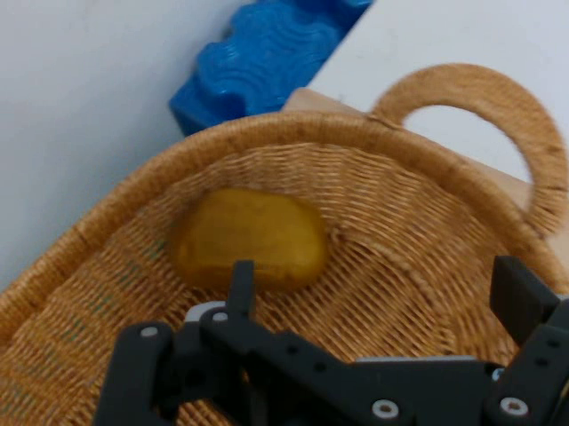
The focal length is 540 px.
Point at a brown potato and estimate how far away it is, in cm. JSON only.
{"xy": [273, 230], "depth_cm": 29.8}
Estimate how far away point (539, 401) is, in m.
0.096
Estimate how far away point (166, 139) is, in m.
0.572
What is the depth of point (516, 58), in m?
0.429
